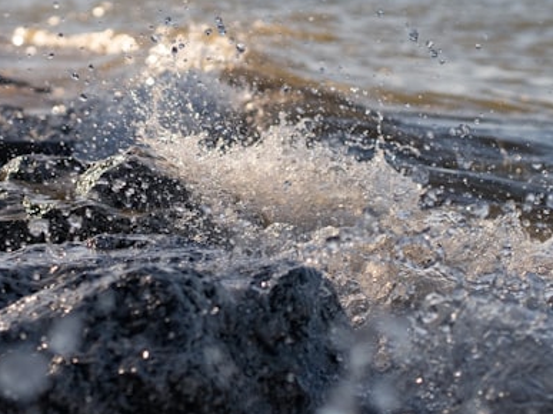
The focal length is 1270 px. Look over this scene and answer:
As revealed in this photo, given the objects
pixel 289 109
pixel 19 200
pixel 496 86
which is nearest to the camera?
pixel 19 200

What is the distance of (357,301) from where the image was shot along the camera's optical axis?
392 cm

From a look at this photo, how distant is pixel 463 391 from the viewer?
131 inches

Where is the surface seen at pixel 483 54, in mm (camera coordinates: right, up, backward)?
(2658, 1953, -16247)

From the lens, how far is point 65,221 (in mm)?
4416

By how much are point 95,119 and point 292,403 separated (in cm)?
622

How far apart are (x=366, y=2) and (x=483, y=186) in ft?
70.1

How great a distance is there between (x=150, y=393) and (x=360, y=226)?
222 cm

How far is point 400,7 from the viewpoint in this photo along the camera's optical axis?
2640 cm

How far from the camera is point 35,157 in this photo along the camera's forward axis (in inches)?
211

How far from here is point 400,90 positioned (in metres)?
11.8

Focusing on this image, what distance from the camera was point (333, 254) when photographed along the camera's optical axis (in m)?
4.26

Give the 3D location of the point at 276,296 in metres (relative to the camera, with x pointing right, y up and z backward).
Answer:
(0.00, -0.23, -3.30)

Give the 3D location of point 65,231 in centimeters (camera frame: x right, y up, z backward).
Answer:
(-73, -9, -438)

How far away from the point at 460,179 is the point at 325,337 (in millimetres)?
4330

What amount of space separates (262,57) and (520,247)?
29.5 ft

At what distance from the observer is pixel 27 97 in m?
11.2

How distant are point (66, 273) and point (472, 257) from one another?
1.84 meters

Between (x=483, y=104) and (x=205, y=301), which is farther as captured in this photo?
(x=483, y=104)

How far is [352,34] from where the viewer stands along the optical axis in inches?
738

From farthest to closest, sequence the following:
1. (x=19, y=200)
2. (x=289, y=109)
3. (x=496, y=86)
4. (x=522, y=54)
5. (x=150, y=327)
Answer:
(x=522, y=54) → (x=496, y=86) → (x=289, y=109) → (x=19, y=200) → (x=150, y=327)

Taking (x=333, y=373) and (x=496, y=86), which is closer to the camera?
(x=333, y=373)

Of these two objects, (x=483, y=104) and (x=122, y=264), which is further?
(x=483, y=104)
